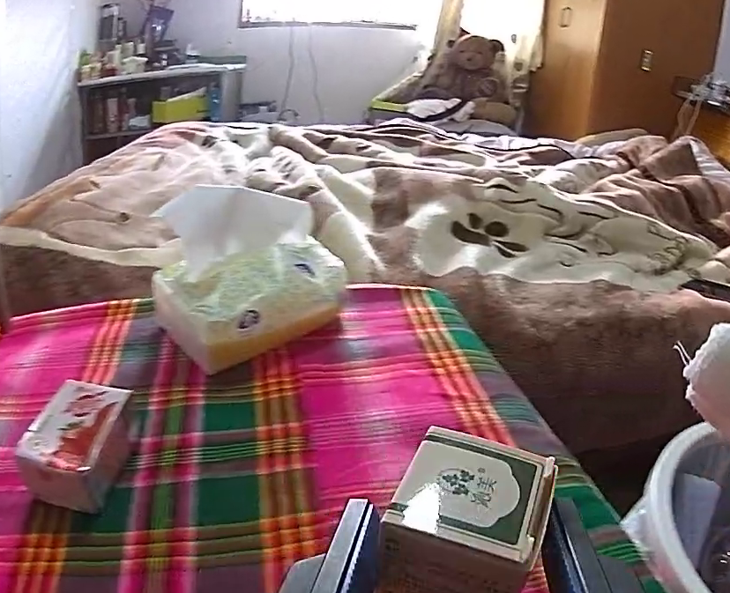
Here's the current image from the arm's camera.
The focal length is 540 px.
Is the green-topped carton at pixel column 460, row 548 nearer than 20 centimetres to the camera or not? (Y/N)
Y
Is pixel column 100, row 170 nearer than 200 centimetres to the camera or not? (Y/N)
Y
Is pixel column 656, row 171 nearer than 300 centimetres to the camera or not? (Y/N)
Y
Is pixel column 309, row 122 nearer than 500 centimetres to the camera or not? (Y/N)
Y
